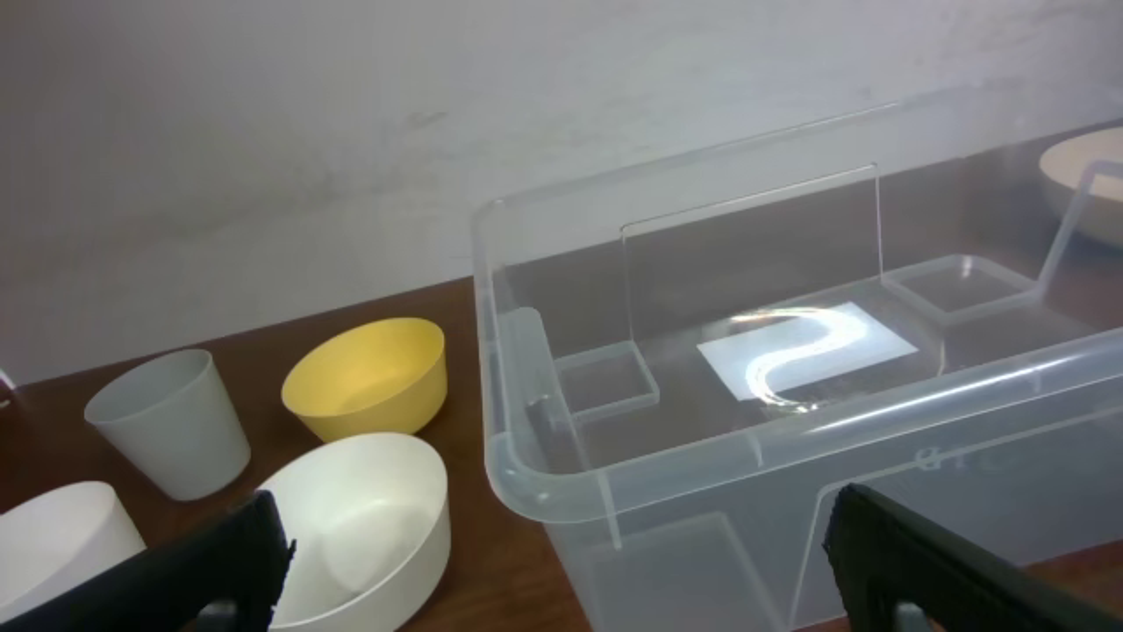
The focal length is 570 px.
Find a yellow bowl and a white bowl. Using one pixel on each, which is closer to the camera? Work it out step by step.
Yellow bowl: at (369, 383), depth ~ 44.6 cm
White bowl: at (360, 492), depth ~ 33.9 cm
Compare the depths: 33.9 < 44.6
Answer: white bowl
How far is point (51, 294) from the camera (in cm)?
60.3
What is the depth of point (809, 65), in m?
0.58
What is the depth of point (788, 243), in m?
0.42
